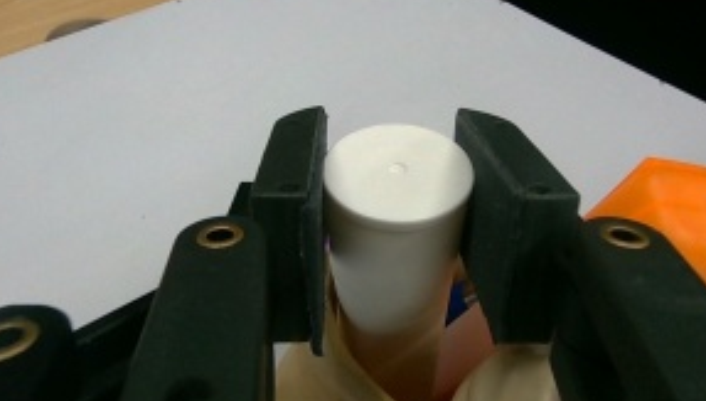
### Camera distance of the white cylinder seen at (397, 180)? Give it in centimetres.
9.4

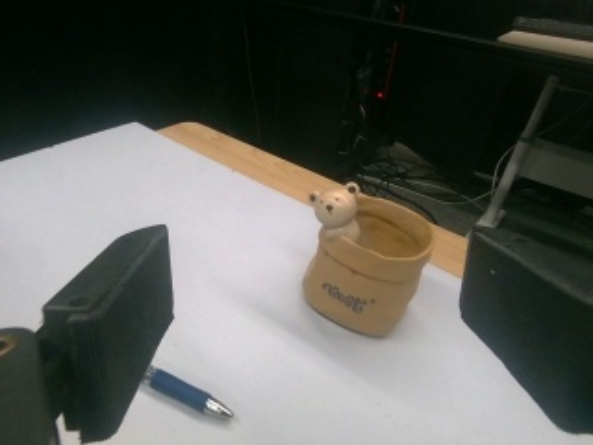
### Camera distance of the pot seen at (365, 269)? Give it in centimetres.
26.3

